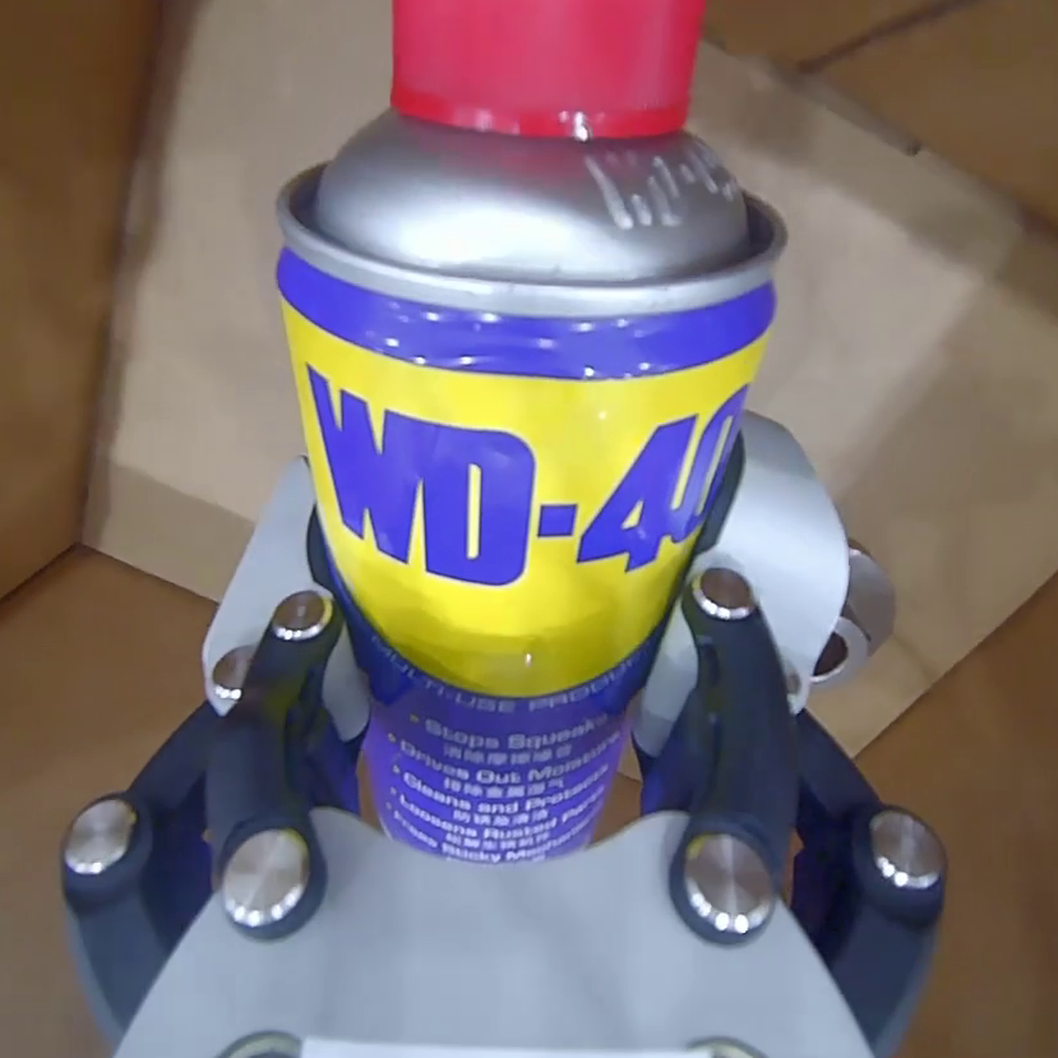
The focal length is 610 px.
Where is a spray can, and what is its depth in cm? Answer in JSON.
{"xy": [522, 280], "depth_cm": 5.9}
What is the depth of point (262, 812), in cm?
6.5
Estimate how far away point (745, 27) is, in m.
0.13
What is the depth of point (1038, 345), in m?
0.15
